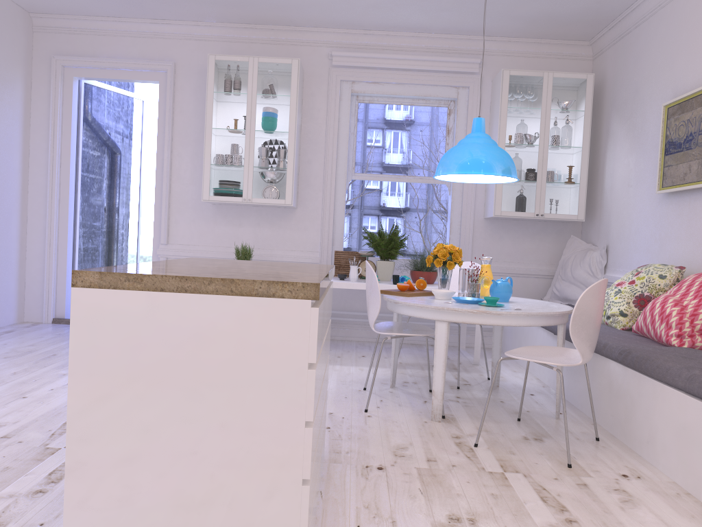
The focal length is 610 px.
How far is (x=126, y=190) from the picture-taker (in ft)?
21.9

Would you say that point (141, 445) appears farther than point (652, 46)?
No

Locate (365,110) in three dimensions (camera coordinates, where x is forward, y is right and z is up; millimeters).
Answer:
(5955, 138, 1494)

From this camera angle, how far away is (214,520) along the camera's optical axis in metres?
1.62

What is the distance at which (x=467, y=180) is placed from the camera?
4353 mm

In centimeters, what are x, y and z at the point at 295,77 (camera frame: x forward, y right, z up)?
(540, -49, 165)

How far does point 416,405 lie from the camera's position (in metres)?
3.60

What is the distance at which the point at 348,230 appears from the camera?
362 inches

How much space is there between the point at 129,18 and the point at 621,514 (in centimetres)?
565

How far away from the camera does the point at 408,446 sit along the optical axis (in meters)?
2.88

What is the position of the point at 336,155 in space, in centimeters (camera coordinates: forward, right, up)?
(583, -14, 103)

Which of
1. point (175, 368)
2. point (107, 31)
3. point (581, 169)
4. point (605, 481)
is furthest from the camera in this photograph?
point (107, 31)

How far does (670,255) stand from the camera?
417cm

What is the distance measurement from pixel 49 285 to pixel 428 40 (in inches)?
170

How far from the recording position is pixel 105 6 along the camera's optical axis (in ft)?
17.9

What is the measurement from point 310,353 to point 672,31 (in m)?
4.06

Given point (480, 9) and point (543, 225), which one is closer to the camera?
point (480, 9)

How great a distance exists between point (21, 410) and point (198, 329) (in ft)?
6.82

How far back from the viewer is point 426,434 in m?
3.07

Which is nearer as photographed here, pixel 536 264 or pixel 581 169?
pixel 581 169

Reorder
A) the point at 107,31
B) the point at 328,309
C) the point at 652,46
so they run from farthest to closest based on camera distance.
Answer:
the point at 107,31 → the point at 652,46 → the point at 328,309

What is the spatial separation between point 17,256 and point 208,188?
6.53 ft

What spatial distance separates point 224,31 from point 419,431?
14.2 feet
